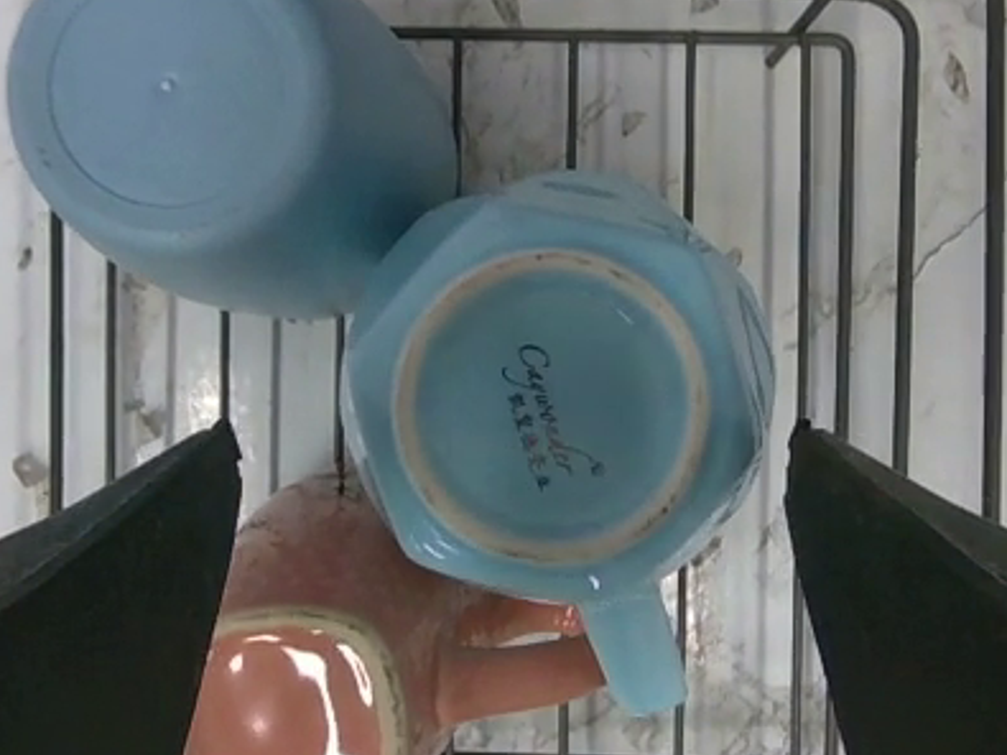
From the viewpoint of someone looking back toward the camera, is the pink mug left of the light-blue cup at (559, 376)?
no
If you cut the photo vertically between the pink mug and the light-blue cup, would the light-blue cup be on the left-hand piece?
no
